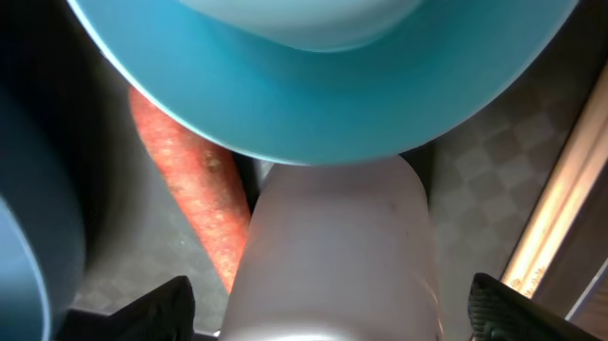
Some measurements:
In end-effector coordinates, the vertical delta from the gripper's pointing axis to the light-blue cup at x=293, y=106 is 5.0 centimeters up.
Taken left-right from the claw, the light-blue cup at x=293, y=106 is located 0.9 centimeters left.
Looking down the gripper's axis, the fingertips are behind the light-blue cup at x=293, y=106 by 3.2 centimeters.
